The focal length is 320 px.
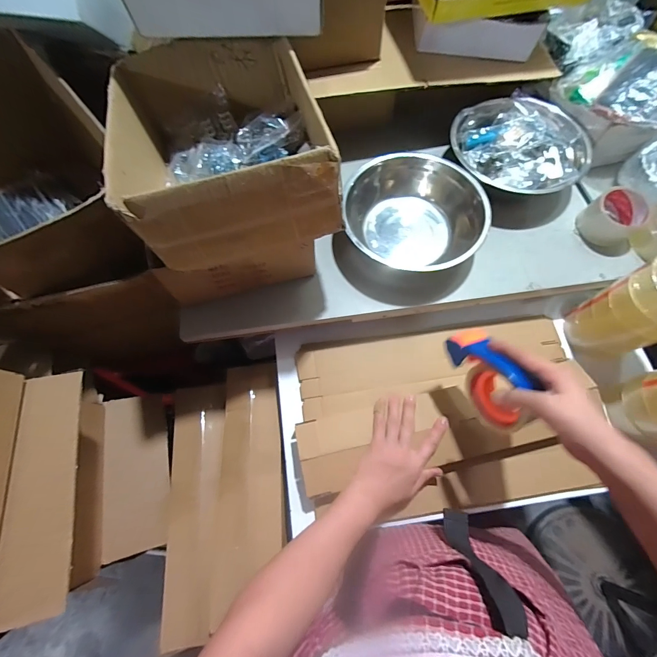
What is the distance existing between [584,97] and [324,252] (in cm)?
57.2

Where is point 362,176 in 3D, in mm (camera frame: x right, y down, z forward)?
(56, -256, 545)

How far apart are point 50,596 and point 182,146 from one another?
0.645m

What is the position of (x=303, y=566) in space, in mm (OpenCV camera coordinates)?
(-27, 259, 353)

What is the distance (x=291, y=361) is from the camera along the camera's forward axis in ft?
2.047

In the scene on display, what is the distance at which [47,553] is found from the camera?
399 millimetres

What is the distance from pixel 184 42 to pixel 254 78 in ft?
0.344

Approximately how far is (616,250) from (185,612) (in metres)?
0.978

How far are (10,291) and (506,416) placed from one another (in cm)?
70.8

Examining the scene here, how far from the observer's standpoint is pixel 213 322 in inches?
22.16

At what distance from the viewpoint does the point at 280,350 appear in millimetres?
626

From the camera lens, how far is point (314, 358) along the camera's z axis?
0.612 metres

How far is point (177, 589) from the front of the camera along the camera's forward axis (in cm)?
54.0

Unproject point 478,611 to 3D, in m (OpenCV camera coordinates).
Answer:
(0.138, 0.261, 0.300)

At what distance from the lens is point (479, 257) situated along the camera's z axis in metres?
0.593

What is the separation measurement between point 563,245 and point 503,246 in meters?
0.115

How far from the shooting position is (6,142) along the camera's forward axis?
572 millimetres

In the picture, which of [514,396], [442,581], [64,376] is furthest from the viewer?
[64,376]

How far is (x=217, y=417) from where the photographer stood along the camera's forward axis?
659 mm

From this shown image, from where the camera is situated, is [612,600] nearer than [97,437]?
No

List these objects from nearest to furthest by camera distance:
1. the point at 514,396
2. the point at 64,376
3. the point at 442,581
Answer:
the point at 442,581, the point at 514,396, the point at 64,376

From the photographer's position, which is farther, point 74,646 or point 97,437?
point 74,646

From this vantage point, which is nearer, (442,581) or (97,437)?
(442,581)
